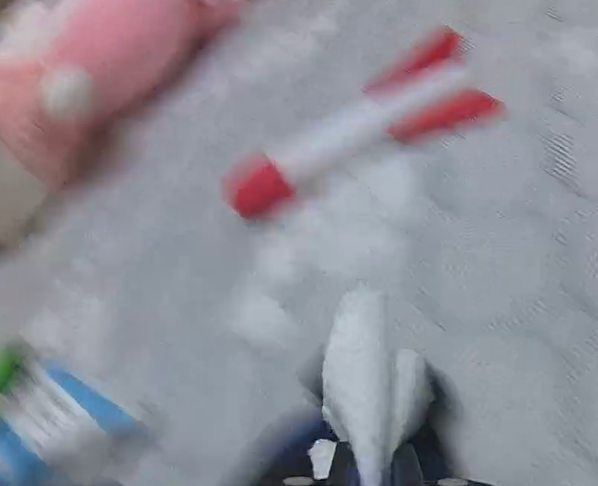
Find the pink plush. Give the pixel, then the depth in mm.
Answer: [101, 47], 536 mm
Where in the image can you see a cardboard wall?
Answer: This image doesn't seem to have a cardboard wall in it.
Could you figure out which of the rocket toy at pixel [355, 137] and point [112, 117] is farther away?
Answer: point [112, 117]
